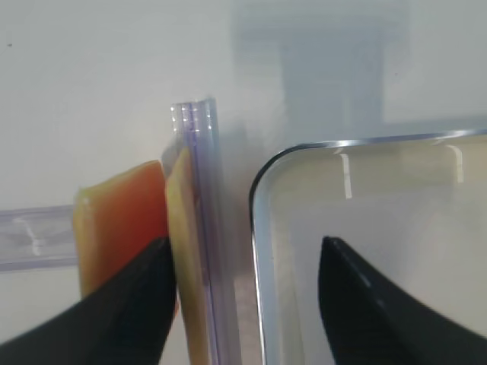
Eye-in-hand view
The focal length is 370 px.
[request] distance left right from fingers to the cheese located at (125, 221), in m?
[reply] 0.041 left
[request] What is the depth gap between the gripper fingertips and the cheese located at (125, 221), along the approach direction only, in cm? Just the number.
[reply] 0.9
